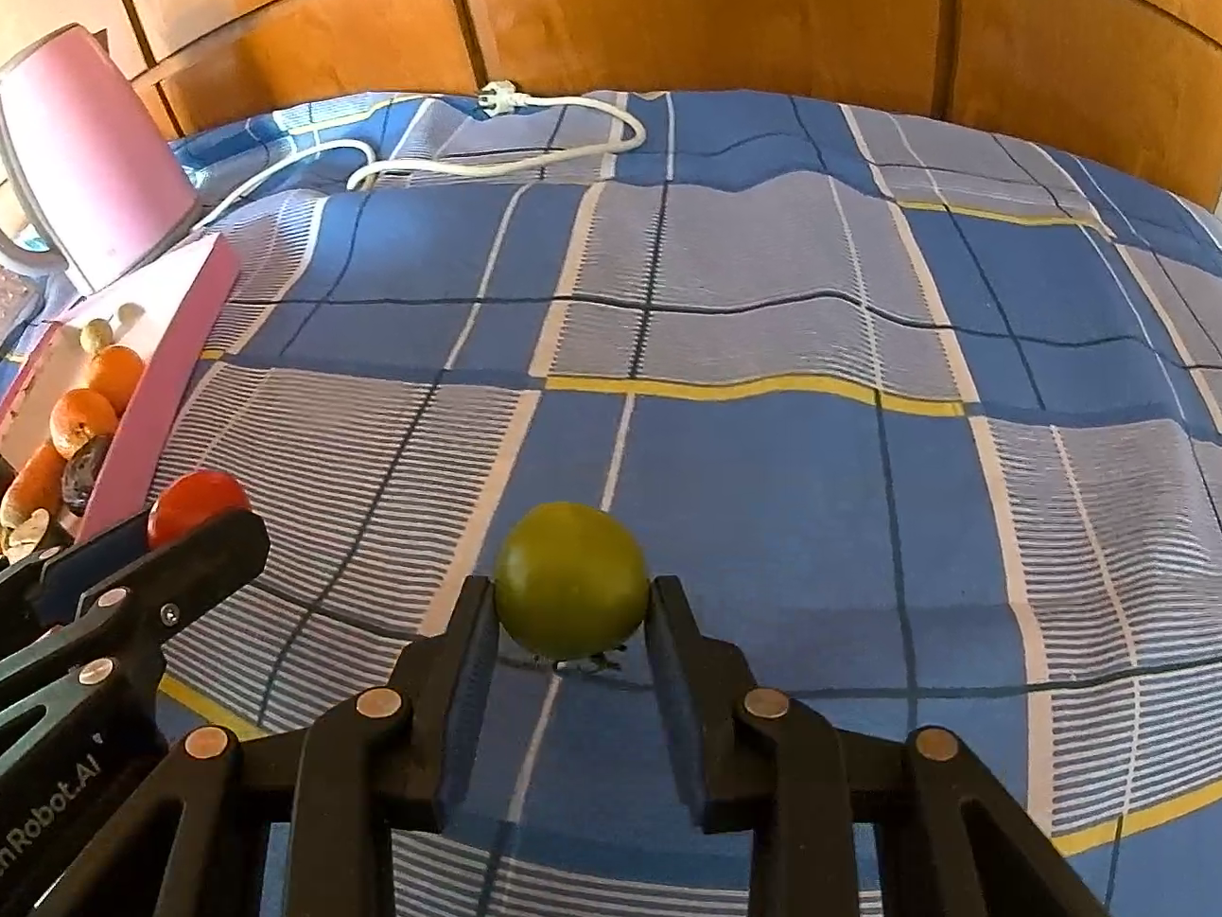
the green fruit @ (x=569, y=572) est. width: 3 cm.
the green fruit @ (x=569, y=572) depth: 11 cm.
